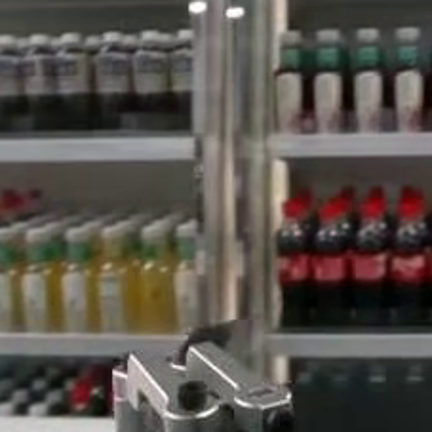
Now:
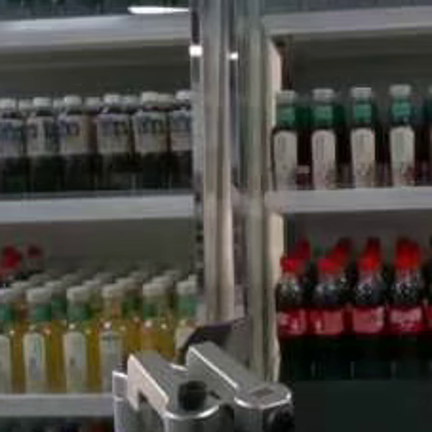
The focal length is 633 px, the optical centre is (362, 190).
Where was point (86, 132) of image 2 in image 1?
[85, 71]
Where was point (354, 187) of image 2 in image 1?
[359, 132]
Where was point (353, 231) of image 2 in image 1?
[357, 175]
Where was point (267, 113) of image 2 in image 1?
[270, 55]
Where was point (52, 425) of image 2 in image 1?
[53, 365]
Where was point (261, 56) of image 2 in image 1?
out of view
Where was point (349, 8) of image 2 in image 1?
out of view
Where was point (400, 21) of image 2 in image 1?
out of view
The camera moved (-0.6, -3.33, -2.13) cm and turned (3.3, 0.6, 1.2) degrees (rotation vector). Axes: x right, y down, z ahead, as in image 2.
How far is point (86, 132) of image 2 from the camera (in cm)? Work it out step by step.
Same point in image 1: (85, 71)
Lens distortion: small
Corrected for the turn = (85, 71) rotated by (-3.3, -0.6, -1.2) degrees = (78, 114)
Shift in y = 114 - 132 = -18 px
Pixels from centre = 114 - 190 = -76 px
Depth = (focal length * move down - pixels from centre * move ahead) / shift = (633 * (-3.33) - (-76) * (-2.13)) / (-18) = (-2107.89 - 161.88) / (-18) = -2269.77 / (-18) = 126.1 cm
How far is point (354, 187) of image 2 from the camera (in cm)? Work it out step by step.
Same point in image 1: (359, 132)
Lens distortion: small
Corrected for the turn = (359, 132) rotated by (-3.3, -0.6, -1.2) degrees = (352, 169)
Shift in y = 169 - 187 = -18 px
Pixels from centre = 169 - 190 = -21 px
Depth = (focal length * move down - pixels from centre * move ahead) / shift = (633 * (-3.33) - (-21) * (-2.13)) / (-18) = (-2107.89 - 44.73) / (-18) = -2152.62 / (-18) = 119.6 cm
